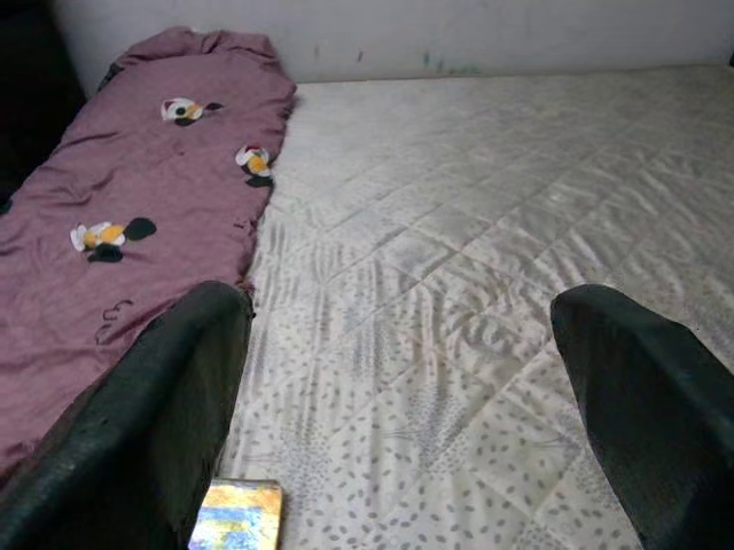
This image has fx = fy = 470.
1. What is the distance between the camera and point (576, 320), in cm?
9.6 cm
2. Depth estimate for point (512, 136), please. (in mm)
1005 mm
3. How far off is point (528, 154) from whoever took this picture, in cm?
94.8 cm
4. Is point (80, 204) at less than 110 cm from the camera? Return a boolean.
True
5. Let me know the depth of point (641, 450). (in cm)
7.4 cm
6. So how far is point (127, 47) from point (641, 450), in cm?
148.2 cm
